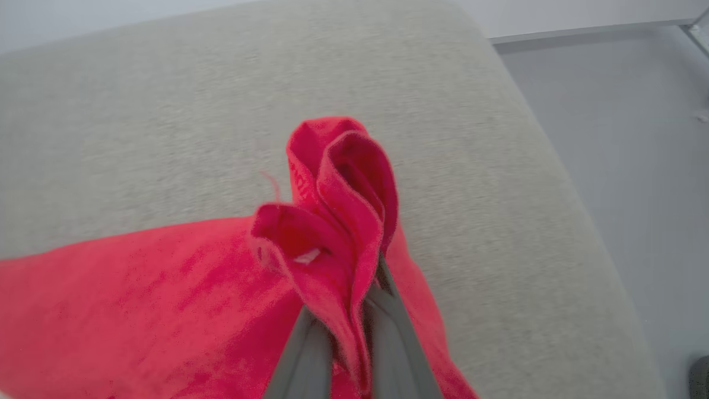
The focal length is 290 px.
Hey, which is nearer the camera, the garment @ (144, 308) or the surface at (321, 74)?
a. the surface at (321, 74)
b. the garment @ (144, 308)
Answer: b
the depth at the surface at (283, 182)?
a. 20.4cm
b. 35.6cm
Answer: a
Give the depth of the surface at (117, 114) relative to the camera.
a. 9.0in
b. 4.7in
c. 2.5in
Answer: a
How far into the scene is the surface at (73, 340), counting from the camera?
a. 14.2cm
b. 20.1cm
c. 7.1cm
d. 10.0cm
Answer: a
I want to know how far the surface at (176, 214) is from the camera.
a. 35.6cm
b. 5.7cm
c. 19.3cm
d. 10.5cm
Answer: c
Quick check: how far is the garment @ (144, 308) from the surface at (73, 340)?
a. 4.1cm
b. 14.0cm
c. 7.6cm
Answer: a
